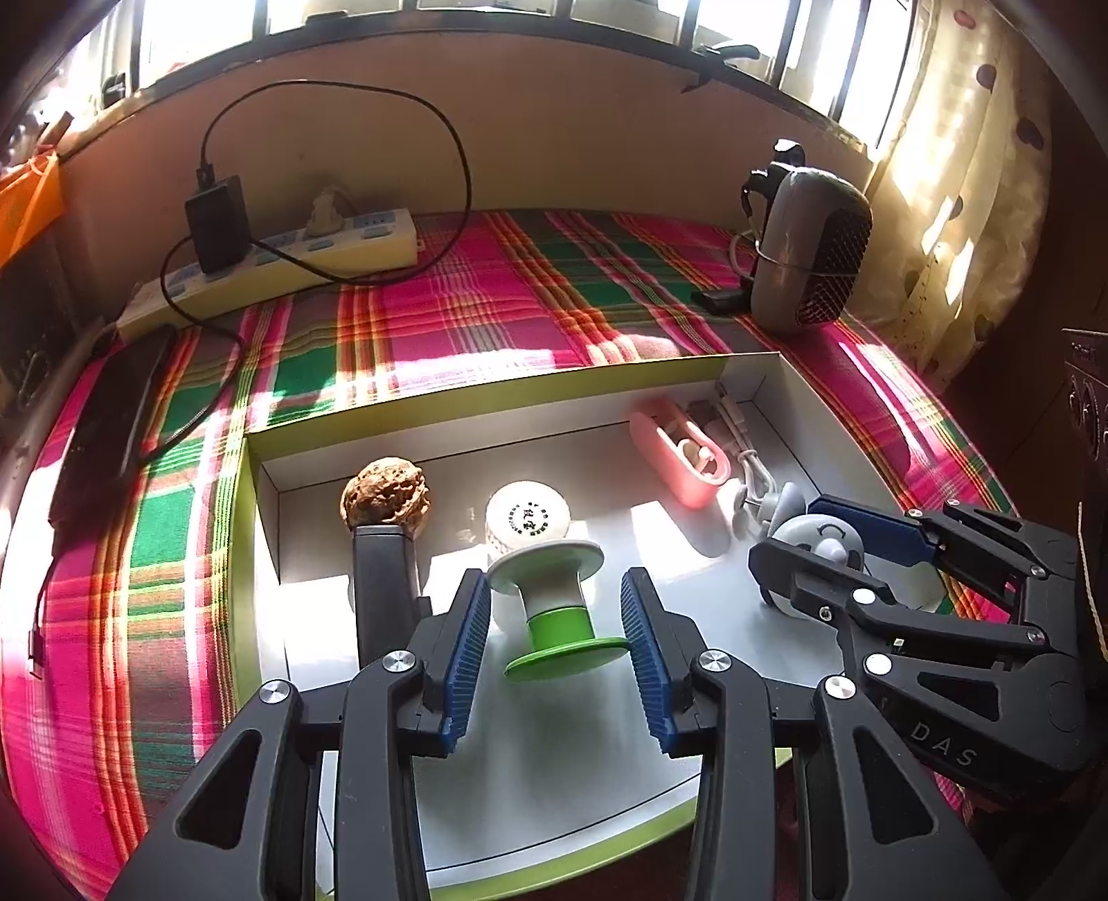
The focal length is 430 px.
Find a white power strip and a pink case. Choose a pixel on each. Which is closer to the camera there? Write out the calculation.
White power strip: pixel (374, 242), depth ≈ 24.8 cm
Pink case: pixel (690, 486), depth ≈ 16.1 cm
Compare the depths: 16.1 < 24.8
Answer: pink case
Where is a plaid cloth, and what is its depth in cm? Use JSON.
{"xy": [532, 292], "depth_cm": 26.5}
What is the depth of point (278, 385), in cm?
18.4
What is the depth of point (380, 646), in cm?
9.7
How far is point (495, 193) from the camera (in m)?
0.361
